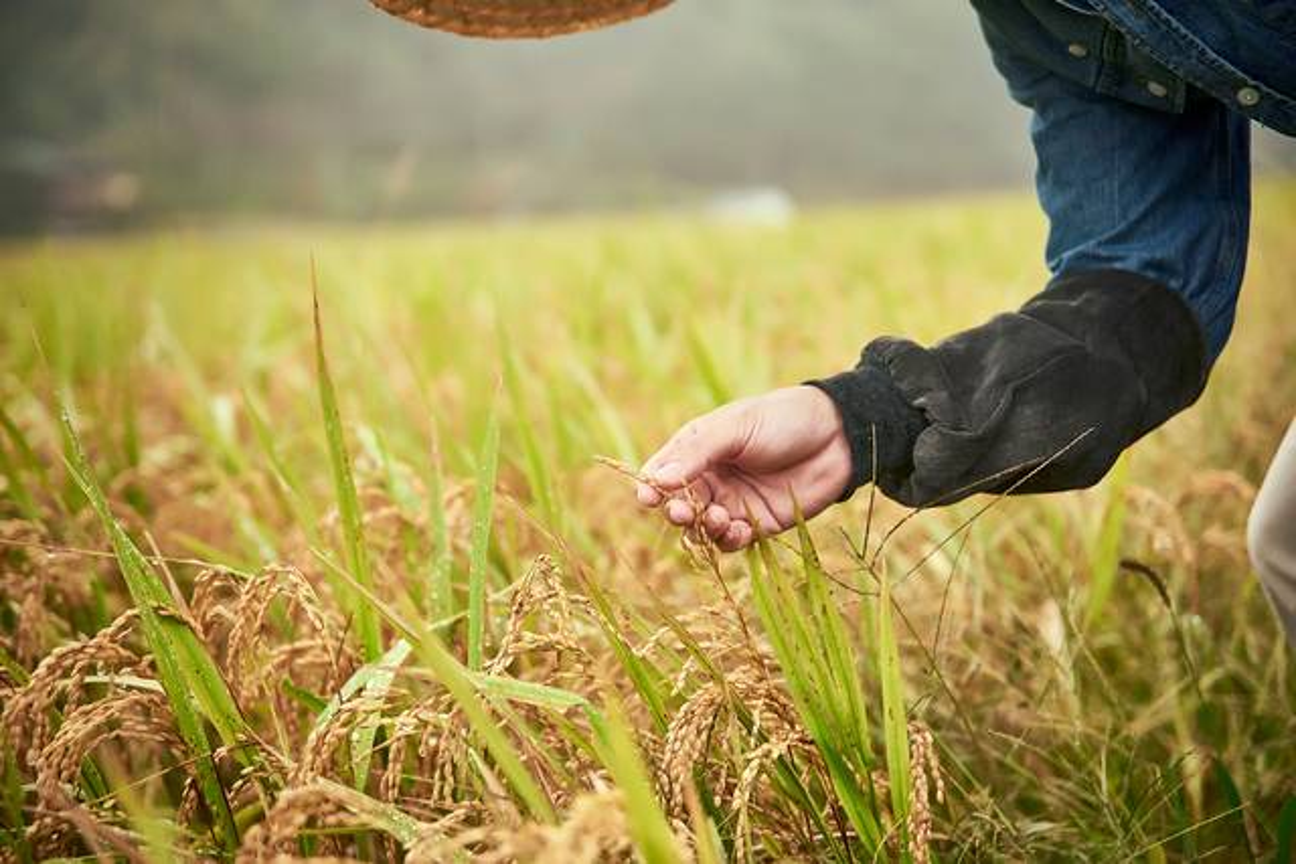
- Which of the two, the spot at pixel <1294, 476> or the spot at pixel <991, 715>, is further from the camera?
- the spot at pixel <991, 715>
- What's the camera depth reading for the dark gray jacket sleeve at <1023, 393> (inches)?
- 35.1 inches
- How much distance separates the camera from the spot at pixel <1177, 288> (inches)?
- 37.4 inches
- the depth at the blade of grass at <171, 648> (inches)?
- 33.2 inches
